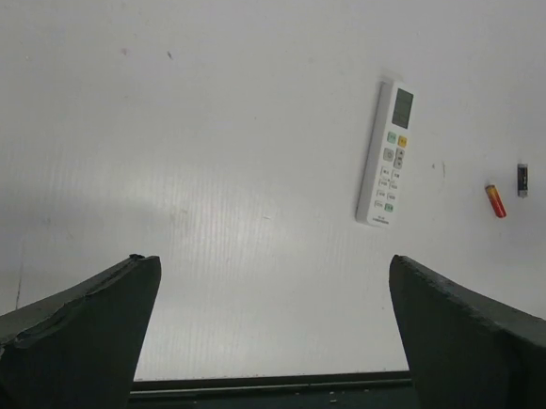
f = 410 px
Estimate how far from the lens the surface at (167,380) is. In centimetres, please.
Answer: 35
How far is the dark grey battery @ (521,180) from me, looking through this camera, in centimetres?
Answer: 51
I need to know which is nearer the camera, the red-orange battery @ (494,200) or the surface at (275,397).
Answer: surface at (275,397)
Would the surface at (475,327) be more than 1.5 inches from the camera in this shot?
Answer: yes
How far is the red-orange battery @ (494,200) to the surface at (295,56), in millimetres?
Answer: 298
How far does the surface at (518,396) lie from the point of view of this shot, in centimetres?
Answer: 7
